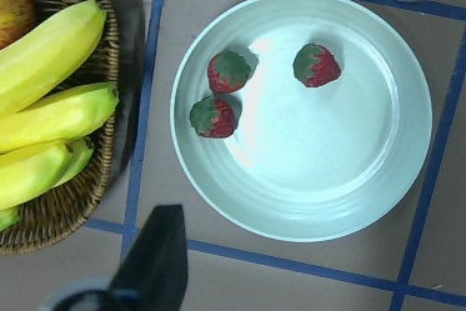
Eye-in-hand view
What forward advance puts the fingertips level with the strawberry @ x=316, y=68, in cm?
Still 26.5 cm.
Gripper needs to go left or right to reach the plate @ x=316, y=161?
left
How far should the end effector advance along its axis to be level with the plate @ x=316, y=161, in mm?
The plate @ x=316, y=161: 292 mm.
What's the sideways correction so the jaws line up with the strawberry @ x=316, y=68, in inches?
Best guess: 0.7 in to the left.
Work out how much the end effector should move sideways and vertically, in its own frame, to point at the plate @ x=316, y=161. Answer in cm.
Move 1.9 cm to the left and 9.1 cm down.
